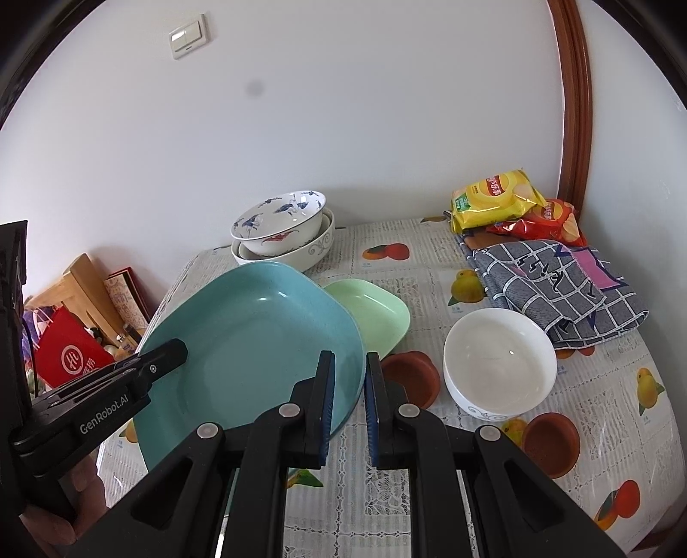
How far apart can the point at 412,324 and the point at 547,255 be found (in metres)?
0.24

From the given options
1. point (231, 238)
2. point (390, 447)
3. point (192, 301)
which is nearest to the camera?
point (390, 447)

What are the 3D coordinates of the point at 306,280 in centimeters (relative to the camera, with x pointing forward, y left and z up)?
(15.7, 2.5, 0.7)

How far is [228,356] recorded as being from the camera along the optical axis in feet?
0.53

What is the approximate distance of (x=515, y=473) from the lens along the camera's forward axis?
48mm

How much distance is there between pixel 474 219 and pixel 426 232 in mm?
106

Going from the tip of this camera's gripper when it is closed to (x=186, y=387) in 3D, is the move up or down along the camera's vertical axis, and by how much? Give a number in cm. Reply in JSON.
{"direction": "down", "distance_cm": 2.8}

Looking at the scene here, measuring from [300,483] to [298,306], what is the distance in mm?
190

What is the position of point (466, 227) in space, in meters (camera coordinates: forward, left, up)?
(0.437, -0.212, 0.119)

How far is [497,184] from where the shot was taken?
0.40 m

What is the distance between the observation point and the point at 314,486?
0.21 meters

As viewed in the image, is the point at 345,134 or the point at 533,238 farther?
the point at 345,134

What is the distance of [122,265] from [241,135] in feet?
2.00

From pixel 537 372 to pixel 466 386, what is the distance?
0.08m

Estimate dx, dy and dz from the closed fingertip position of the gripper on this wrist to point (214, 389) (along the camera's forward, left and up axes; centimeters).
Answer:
(1.8, 8.8, -2.5)

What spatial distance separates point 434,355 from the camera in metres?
0.30

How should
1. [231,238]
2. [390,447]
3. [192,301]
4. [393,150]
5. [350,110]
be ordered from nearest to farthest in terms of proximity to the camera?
[390,447]
[192,301]
[350,110]
[393,150]
[231,238]

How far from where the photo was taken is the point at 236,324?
17.4cm

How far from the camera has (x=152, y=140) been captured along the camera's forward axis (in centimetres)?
41.8

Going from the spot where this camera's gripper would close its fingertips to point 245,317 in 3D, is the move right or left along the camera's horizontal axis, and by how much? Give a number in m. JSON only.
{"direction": "left", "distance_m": 0.074}

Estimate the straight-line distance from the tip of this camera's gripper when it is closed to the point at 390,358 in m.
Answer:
0.16

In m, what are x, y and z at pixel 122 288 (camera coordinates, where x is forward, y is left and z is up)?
(0.628, 0.739, 0.014)

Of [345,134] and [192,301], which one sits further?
[345,134]

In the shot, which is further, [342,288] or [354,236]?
[354,236]

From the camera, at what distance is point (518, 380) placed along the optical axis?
239 millimetres

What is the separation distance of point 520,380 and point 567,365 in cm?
8.9

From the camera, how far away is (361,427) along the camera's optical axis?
0.832 ft
